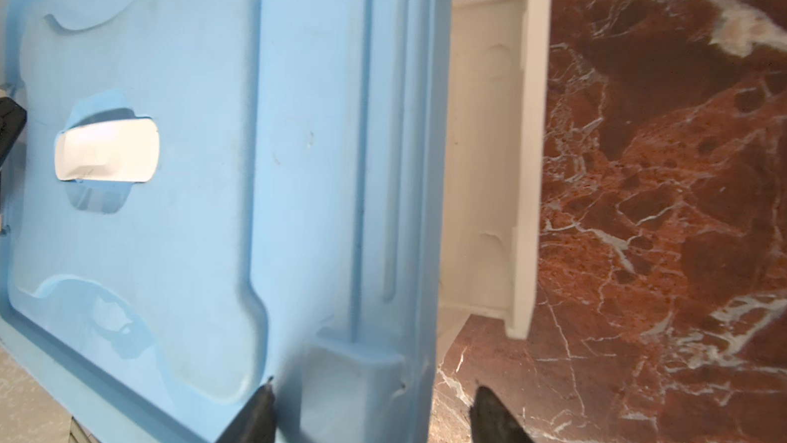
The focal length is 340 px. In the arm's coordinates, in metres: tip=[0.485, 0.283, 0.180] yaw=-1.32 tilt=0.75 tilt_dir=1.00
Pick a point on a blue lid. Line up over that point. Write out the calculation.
Blue lid: at (257, 27)
Going straight down, the gripper lands at: (365, 401)
Offset right in the picture ≈ -0.029 m
Offset up in the picture ≈ 0.103 m
Picture right, in the arm's axes = (cos(yaw), sin(yaw)) = (cos(-1.32), sin(-1.32)) = (0.248, -0.969)
Picture up, in the arm's axes = (-sin(yaw), cos(yaw)) = (0.969, 0.248)
Move = offset right × picture right + offset up × picture up = -0.029 × (0.248, -0.969) + 0.103 × (0.969, 0.248) = (0.093, 0.054) m
Target = tip + move = (0.485, 0.283) + (0.093, 0.054) = (0.578, 0.337) m
Length of the move = √(0.093² + 0.054²) = 0.108 m
Lined up to begin with (within 0.02 m)? 0.108 ≥ 0.02, so no
